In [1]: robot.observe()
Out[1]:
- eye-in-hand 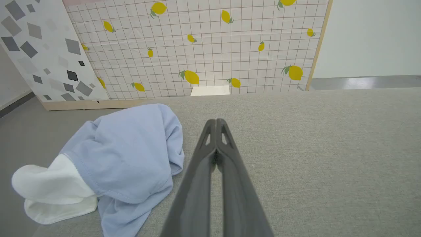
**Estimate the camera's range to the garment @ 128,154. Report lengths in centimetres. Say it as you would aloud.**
Twenty centimetres.

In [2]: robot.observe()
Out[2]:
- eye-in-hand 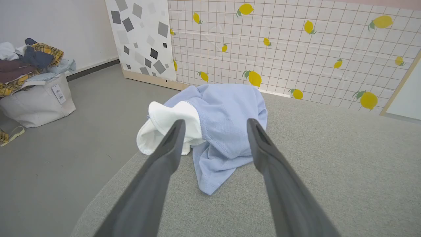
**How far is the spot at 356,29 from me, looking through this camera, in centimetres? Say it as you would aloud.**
Sixty-eight centimetres.

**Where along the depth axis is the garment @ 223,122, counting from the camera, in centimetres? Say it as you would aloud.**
Twenty-four centimetres.

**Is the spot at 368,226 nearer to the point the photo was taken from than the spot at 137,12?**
Yes.

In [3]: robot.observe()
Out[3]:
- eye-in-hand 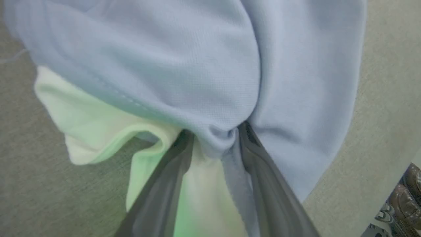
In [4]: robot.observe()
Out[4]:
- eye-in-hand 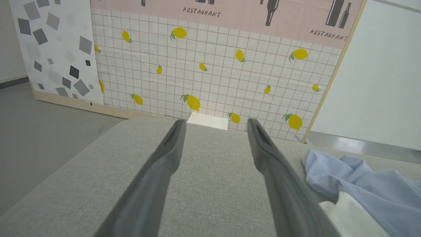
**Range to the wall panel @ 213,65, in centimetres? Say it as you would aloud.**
Eighty-four centimetres.

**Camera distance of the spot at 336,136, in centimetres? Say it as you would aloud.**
One hundred eleven centimetres.

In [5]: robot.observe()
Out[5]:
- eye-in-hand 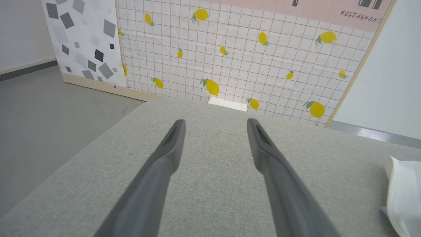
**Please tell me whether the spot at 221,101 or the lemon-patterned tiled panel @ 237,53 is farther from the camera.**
The spot at 221,101.

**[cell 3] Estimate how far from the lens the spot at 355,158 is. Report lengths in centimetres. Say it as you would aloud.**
Fourteen centimetres.

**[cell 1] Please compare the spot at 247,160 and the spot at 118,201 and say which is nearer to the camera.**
The spot at 118,201.

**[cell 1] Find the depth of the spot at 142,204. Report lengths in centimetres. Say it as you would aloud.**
Twenty-one centimetres.

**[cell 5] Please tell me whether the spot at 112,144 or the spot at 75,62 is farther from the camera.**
The spot at 75,62.

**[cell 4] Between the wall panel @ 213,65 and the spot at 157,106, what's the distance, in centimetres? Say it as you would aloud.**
Forty-three centimetres.

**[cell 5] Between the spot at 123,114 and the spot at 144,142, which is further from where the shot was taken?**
The spot at 123,114.

